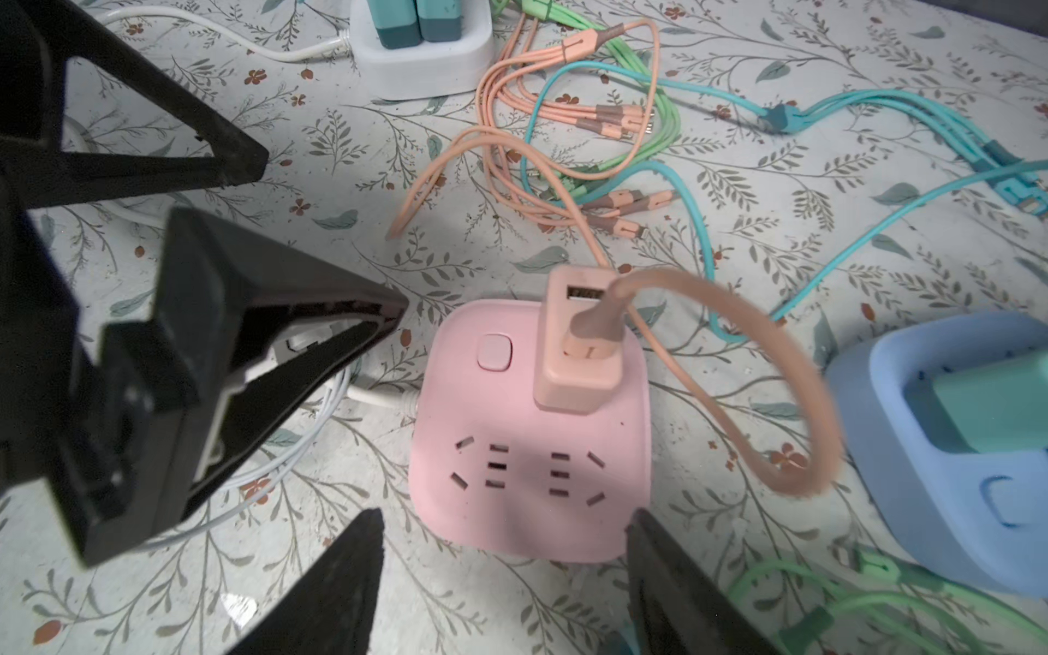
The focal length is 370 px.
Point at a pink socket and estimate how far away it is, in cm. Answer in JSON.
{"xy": [511, 527], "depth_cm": 13.9}
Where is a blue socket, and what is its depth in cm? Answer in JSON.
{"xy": [918, 511], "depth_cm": 14.7}
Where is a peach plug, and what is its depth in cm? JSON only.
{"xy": [576, 363], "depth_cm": 11.4}
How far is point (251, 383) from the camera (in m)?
0.10
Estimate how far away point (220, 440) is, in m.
0.09
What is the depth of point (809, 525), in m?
0.16
